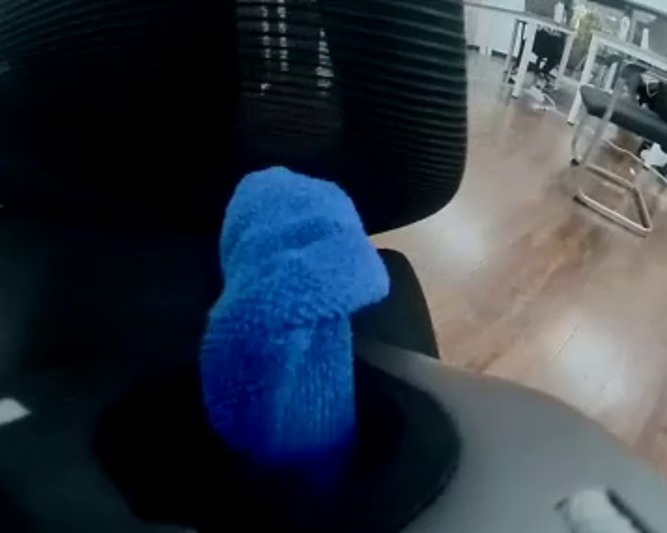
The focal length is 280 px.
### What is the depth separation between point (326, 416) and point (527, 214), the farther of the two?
103 cm

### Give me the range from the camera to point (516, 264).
92 cm

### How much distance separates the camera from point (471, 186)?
122 cm

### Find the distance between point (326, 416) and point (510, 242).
112 cm

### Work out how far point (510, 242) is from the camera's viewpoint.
99 cm

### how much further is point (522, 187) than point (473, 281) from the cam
38 cm

